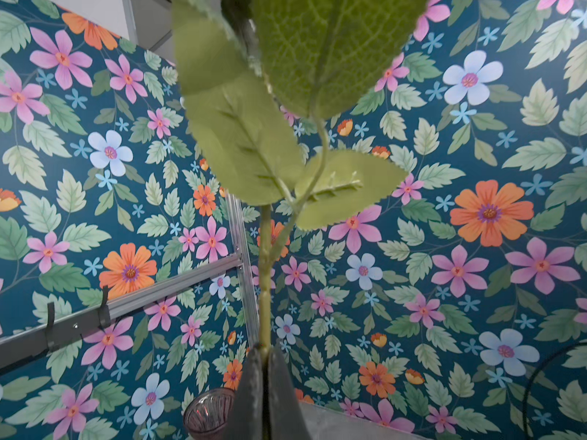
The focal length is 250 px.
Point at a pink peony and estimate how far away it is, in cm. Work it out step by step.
Pixel: (542, 268)
Opposite edges: (536, 237), (548, 293)
Apparent size = sqrt((548 - 536)^2 + (293 - 237)^2) = 57 px
Real size: about 9.9 cm
Distance = focal length * real size / apparent size = 250 * 9.9 / 57 = 43.4 cm
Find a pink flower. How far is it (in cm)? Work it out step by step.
Pixel: (458, 271)
Opposite edges: (458, 297), (461, 244)
Apparent size = sqrt((461 - 458)^2 + (297 - 244)^2) = 53 px
Real size: about 10.7 cm
Distance = focal length * real size / apparent size = 250 * 10.7 / 53 = 50.5 cm
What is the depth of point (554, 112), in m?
0.42
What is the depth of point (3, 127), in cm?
38.7
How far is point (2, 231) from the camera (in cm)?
37.8
